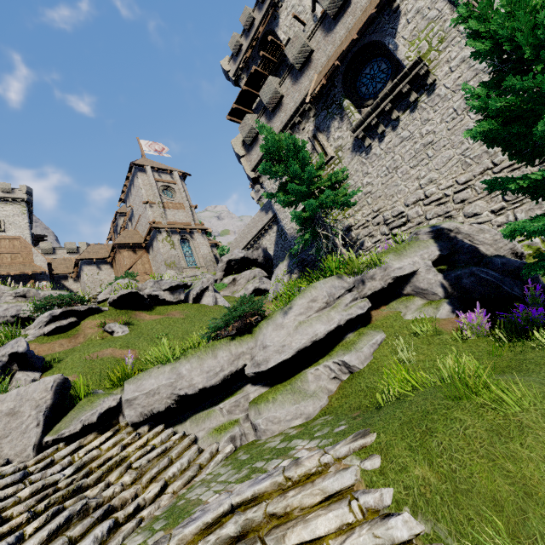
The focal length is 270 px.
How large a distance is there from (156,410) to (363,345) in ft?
17.7

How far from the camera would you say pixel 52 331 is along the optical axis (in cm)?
1266

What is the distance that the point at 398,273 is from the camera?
8.07m

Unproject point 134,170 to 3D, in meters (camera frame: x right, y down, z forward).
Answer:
(-16.23, -12.01, 32.16)

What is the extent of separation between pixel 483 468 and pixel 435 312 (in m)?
5.34

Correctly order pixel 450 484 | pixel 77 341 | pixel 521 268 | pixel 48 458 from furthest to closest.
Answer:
pixel 77 341 > pixel 521 268 > pixel 48 458 > pixel 450 484

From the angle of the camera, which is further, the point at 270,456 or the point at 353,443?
the point at 270,456

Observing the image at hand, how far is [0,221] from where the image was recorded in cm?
4391

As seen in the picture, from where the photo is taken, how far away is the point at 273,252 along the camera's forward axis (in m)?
40.0

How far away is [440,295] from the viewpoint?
7.75 m

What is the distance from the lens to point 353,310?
731 cm

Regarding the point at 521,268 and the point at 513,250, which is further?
the point at 513,250

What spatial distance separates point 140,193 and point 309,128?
72.9 feet

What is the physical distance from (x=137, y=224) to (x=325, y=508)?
35307 millimetres

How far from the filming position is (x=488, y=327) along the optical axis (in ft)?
19.3

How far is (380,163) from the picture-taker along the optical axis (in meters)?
14.6

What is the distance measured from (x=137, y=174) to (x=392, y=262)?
32503mm

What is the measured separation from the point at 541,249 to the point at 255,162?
57.9 ft

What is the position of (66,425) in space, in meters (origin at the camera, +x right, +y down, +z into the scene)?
(-4.93, 3.66, 6.53)

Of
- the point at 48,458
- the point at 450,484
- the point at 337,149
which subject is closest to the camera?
the point at 450,484

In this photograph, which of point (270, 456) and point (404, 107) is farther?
point (404, 107)

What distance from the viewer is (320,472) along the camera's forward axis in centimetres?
365

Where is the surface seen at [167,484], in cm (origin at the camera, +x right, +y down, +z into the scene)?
(-205, 414, 531)
